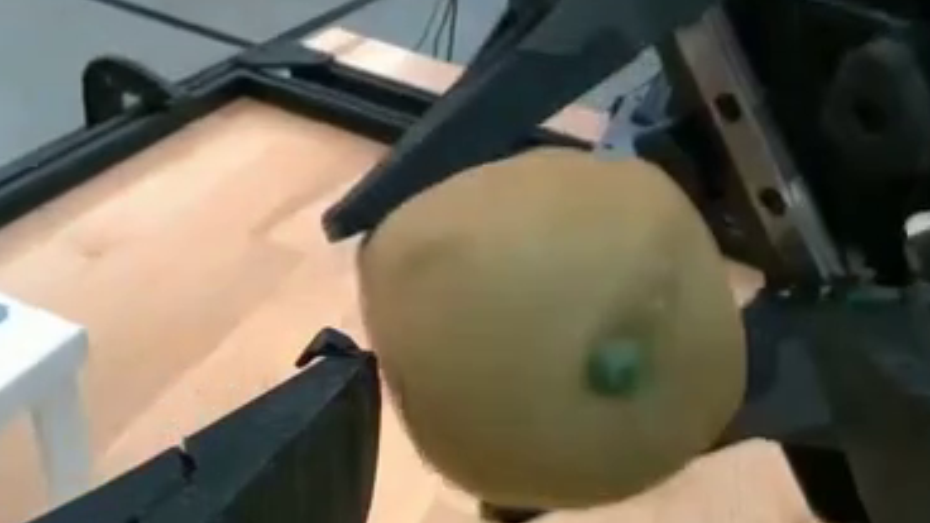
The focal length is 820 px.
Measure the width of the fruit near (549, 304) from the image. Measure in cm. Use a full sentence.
The fruit near (549, 304) measures 4.2 cm across.

